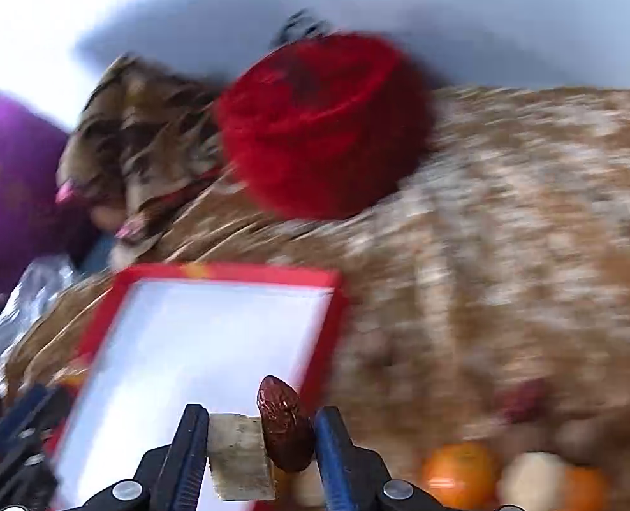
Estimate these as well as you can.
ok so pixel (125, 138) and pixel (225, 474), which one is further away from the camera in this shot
pixel (125, 138)
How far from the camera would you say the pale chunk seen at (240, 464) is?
approx. 0.107 metres
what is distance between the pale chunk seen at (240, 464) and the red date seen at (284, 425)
approx. 0.019 metres
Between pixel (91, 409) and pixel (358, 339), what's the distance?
approx. 0.275 metres
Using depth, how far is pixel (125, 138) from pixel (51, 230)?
approx. 0.214 metres
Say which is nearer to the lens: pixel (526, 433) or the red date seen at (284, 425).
the red date seen at (284, 425)
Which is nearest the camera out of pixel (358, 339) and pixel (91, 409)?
pixel (358, 339)
